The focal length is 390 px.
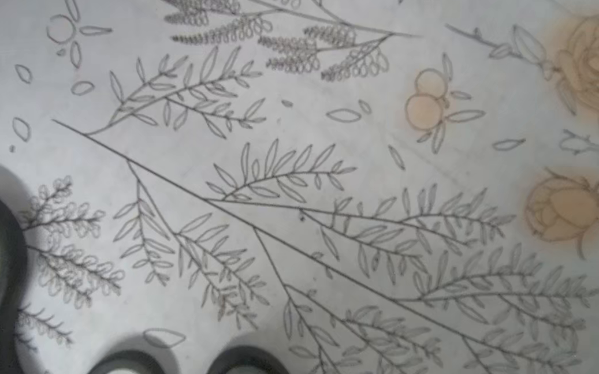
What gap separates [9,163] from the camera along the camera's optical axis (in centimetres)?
10.7

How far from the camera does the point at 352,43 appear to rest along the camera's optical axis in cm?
11.4

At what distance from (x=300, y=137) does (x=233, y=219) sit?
0.029m

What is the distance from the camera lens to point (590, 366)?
108 millimetres

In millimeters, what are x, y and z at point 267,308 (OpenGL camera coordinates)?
(-9, -31, -106)

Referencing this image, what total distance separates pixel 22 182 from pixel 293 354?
90mm

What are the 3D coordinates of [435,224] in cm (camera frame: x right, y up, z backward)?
(3.7, -1.0, -11.0)

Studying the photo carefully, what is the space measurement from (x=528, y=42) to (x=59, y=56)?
0.442 ft

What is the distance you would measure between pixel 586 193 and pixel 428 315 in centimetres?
5.3

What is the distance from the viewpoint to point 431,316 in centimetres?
10.8

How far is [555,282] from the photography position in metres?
0.110

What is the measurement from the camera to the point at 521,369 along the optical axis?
10.8 cm

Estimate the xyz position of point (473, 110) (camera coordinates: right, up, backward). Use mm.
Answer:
(48, 20, -113)

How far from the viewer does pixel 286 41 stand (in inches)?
4.46

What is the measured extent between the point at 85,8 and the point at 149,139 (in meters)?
0.042

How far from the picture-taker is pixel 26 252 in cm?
10.4

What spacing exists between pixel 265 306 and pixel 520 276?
7.0cm

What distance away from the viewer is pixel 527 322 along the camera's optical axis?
0.357ft
